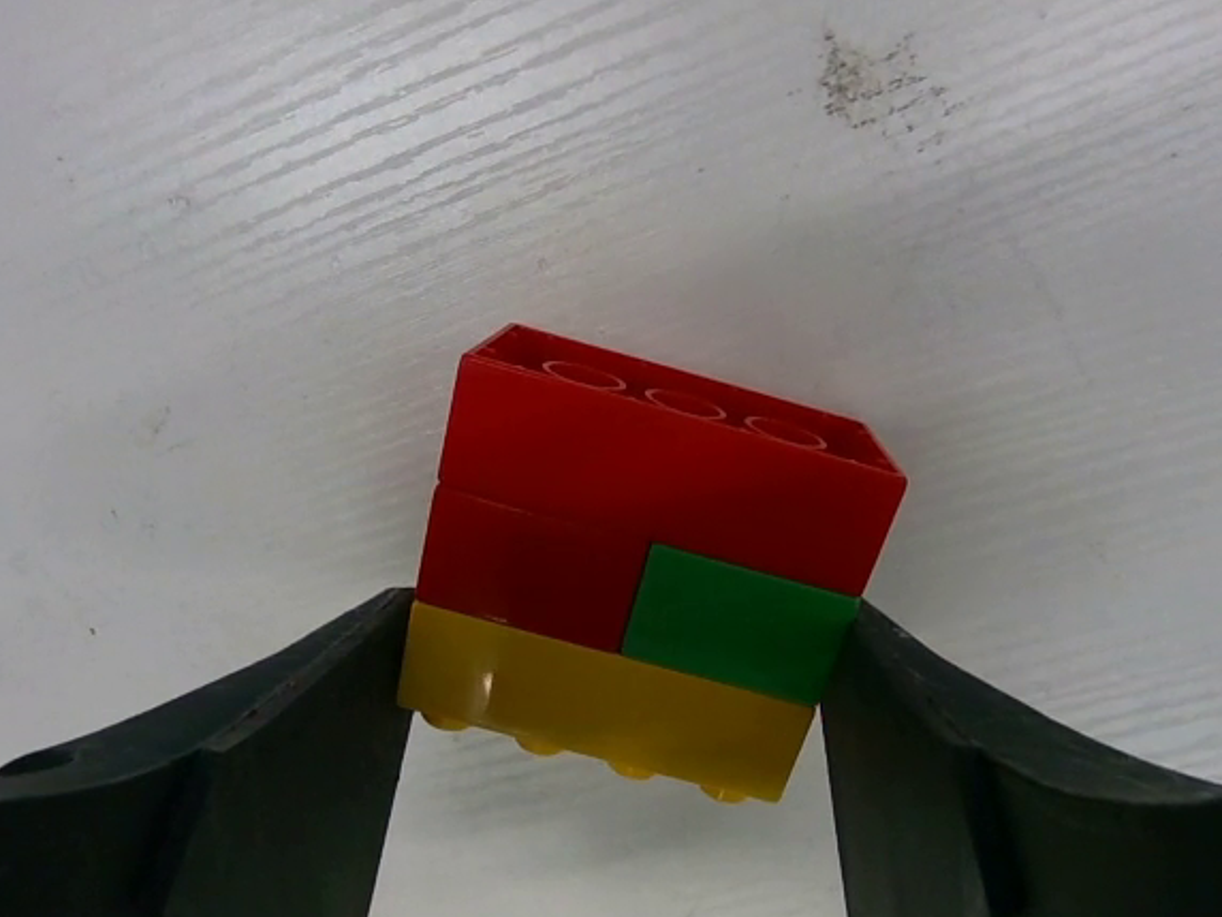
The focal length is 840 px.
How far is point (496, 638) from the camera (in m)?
0.122
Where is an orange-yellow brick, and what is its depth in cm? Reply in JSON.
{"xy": [513, 682], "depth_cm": 12.4}
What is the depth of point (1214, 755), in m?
0.160
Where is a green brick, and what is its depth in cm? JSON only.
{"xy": [708, 618], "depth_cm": 12.0}
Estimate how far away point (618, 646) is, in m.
0.122
